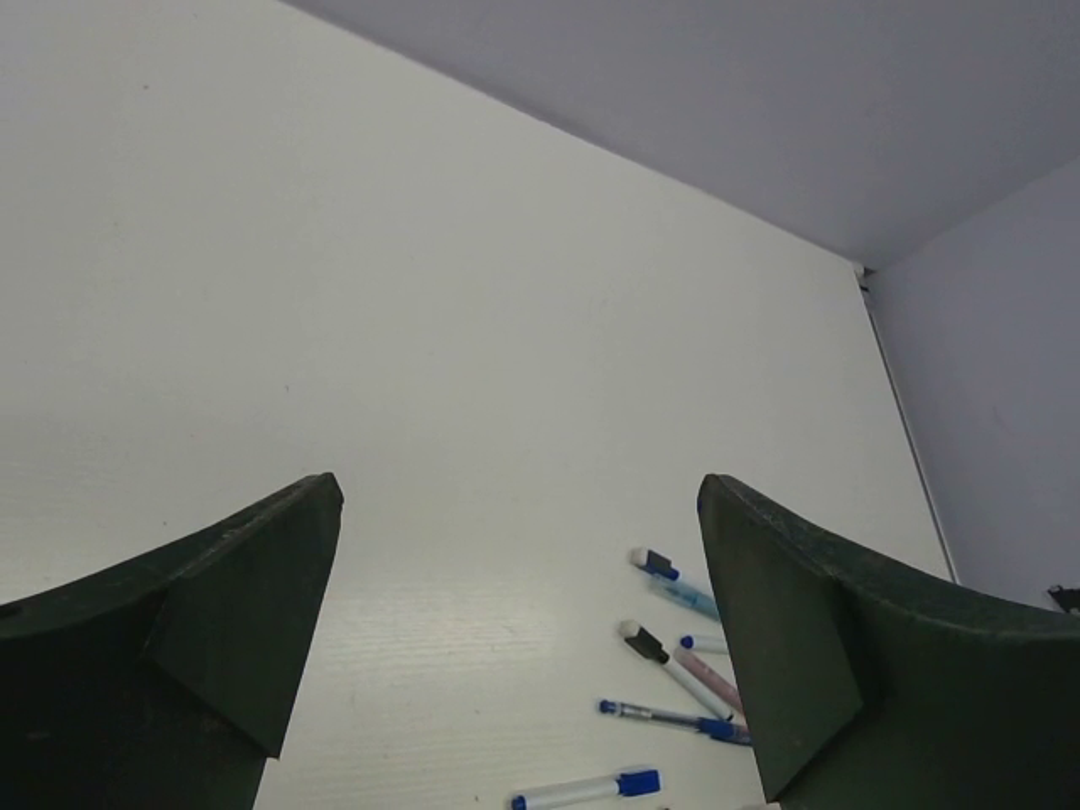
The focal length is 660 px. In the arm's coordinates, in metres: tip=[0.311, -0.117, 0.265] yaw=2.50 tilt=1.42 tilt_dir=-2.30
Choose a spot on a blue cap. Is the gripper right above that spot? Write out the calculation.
Blue cap: pixel (638, 783)
Going straight down, the gripper lands at: (272, 651)
Gap right in the picture ≈ 0.233 m
Gap up in the picture ≈ -0.062 m
Picture right, in the arm's axes = (cos(yaw), sin(yaw)) = (cos(2.50), sin(2.50)) = (-0.801, 0.598)
Picture up, in the arm's axes = (-sin(yaw), cos(yaw)) = (-0.598, -0.801)
Move = gap right × picture right + gap up × picture up = 0.233 × (-0.801, 0.598) + (-0.062) × (-0.598, -0.801) = (-0.150, 0.189) m
New position = tip + move = (0.311, -0.117) + (-0.150, 0.189) = (0.161, 0.072) m
Length of the move = √((-0.150)² + 0.189²) = 0.241 m
Lined up (within 0.02 m)? 0.241 ≥ 0.02, so no
